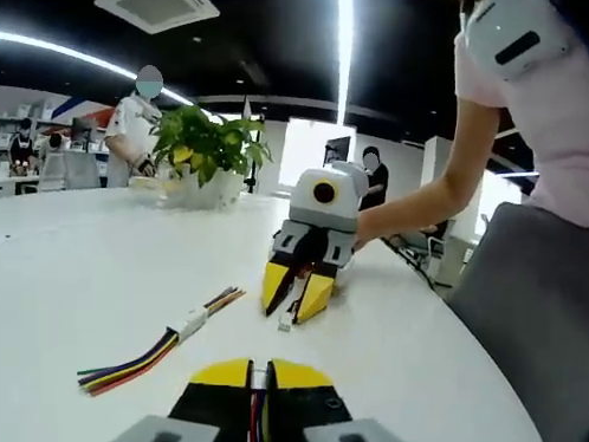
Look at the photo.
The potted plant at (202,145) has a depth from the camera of 632 millimetres.
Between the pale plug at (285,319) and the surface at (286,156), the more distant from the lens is the surface at (286,156).
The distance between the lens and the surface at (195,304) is 178 millimetres.
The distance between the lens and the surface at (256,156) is 745 millimetres.
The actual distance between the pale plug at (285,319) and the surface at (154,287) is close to 117 millimetres.
